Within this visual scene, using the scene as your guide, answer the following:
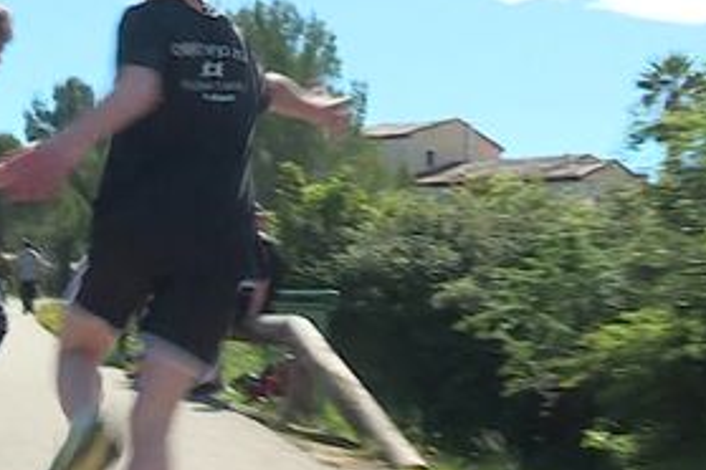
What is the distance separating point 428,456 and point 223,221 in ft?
22.4

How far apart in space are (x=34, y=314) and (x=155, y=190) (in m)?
27.6

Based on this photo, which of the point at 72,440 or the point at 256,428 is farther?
the point at 256,428

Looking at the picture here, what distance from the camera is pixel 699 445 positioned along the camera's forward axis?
31.7 feet

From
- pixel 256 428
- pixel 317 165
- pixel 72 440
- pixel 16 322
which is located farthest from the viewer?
pixel 317 165

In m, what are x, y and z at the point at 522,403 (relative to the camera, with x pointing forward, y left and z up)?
(14.13, -1.65, -1.65)

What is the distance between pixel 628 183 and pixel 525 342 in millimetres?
2476

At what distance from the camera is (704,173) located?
11.1 metres

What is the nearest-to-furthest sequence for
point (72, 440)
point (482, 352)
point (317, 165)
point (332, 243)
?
point (72, 440) < point (482, 352) < point (332, 243) < point (317, 165)

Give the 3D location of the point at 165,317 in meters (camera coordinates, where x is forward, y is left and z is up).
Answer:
(3.75, 0.49, -0.22)

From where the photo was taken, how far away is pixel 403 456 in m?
8.05

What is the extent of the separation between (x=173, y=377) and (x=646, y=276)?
7.96m

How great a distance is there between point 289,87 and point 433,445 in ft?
31.6

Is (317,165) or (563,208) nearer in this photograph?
(563,208)

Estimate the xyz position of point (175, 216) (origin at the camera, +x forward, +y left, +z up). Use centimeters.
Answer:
(372, 46, 5)

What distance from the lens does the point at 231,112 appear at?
12.6 feet

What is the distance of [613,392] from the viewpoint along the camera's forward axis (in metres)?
10.3

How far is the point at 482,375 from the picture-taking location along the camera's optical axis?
15.1m

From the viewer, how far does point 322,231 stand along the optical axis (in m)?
23.4

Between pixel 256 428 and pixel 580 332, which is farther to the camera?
pixel 580 332

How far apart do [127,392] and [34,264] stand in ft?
76.7

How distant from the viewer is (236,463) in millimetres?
7408

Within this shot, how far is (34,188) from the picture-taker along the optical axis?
3.55 meters
